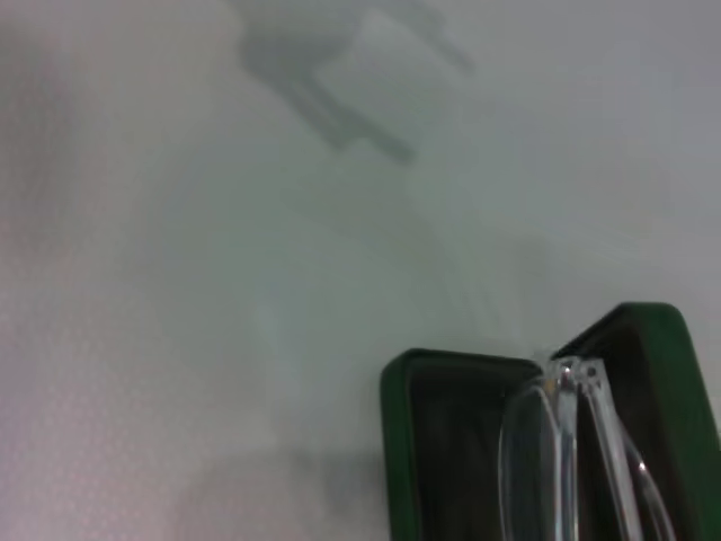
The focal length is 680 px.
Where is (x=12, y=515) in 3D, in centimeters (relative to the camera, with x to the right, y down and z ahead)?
(-9.3, 6.3, 18.0)

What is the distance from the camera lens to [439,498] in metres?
0.220

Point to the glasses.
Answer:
[562, 451]

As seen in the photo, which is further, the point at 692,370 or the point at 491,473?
the point at 491,473

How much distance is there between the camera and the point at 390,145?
0.296 m

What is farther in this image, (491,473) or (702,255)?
(702,255)

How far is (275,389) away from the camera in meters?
0.226

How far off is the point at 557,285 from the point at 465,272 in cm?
4.6

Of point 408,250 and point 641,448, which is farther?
point 408,250

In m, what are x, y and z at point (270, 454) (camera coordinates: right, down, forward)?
(-0.031, 0.057, 0.217)

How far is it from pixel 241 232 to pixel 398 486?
103mm

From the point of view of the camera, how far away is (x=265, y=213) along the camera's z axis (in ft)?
0.831

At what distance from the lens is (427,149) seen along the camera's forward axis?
30.5cm

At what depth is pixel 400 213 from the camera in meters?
0.281

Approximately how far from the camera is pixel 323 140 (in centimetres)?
28.1

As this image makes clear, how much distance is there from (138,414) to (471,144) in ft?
0.633

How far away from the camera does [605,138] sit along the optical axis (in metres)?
0.369

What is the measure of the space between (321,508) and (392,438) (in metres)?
0.031
